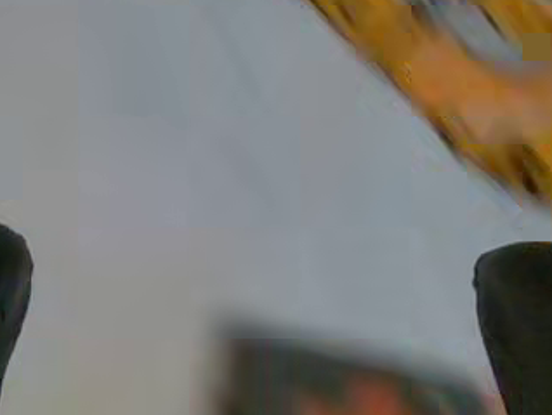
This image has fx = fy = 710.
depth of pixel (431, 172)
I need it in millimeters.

391 mm

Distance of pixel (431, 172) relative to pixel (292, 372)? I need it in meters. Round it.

0.18 m

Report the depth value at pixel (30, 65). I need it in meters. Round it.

0.37 m

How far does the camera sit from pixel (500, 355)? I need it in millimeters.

101 mm

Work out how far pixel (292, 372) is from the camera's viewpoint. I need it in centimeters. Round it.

25 cm

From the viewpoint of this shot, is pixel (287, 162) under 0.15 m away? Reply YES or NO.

NO

